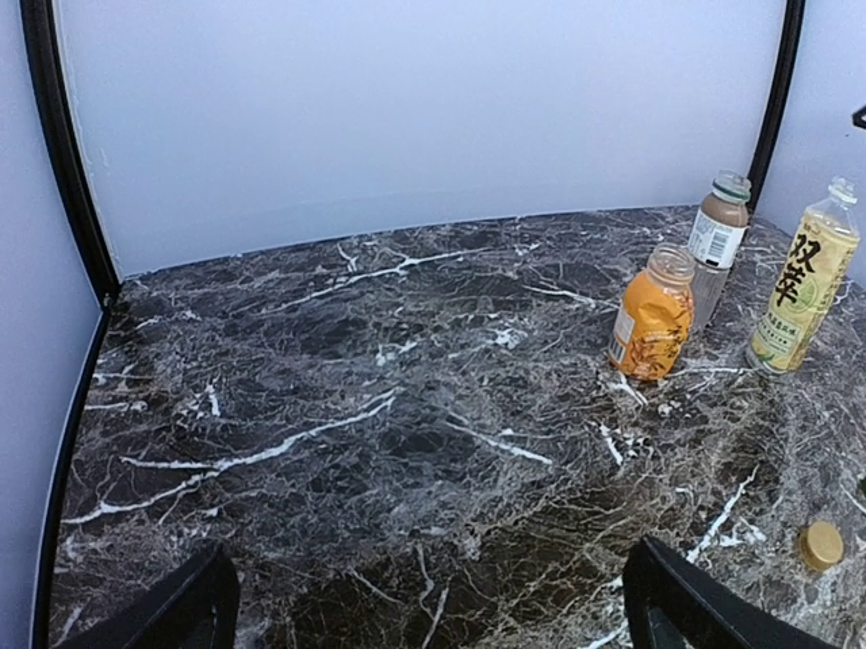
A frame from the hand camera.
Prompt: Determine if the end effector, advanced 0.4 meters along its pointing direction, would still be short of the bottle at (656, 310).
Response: no

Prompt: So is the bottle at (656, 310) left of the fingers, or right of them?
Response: right

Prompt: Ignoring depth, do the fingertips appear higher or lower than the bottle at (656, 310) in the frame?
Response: lower

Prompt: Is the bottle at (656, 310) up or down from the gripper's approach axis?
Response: down

